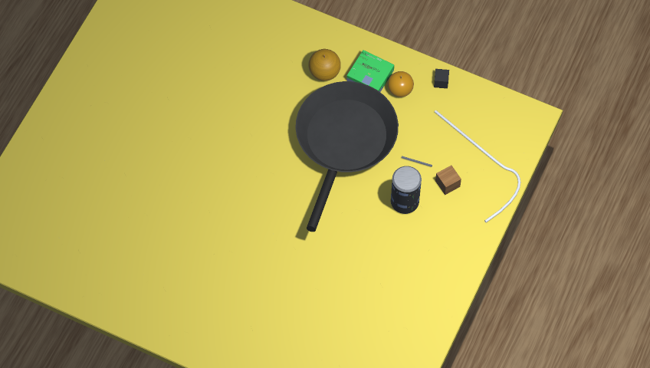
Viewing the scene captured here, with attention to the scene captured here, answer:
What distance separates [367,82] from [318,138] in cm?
18.1

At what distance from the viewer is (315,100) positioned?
4.38 metres

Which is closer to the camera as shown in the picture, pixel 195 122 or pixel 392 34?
pixel 195 122

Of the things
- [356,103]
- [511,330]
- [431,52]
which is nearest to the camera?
[356,103]

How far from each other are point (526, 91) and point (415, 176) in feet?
3.44

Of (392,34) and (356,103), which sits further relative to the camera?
(392,34)

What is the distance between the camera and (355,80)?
4.41m

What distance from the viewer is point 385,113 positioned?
436.6 centimetres

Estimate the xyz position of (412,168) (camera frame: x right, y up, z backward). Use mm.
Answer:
(198, 35, -4190)

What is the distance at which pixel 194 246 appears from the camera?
13.908ft

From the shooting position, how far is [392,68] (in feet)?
14.50

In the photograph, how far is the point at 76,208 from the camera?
14.049 feet

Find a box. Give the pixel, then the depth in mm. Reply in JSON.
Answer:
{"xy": [370, 70], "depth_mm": 4409}

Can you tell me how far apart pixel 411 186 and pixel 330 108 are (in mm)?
340

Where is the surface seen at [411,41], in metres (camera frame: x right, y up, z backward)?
(0.242, 0.399, -5.210)

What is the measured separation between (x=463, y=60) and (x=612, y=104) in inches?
16.89

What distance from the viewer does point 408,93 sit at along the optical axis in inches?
172.53

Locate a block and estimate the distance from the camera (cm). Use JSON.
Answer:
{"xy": [448, 179], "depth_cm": 426.7}

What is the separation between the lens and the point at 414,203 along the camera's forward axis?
423.5 centimetres
